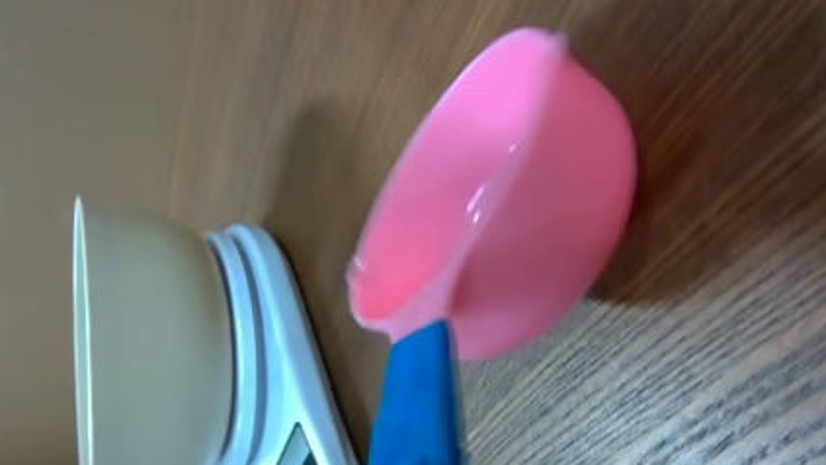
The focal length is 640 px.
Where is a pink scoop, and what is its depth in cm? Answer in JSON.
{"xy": [502, 206], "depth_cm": 11.0}
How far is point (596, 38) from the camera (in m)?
0.152
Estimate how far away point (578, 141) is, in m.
0.113
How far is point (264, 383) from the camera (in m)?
0.307
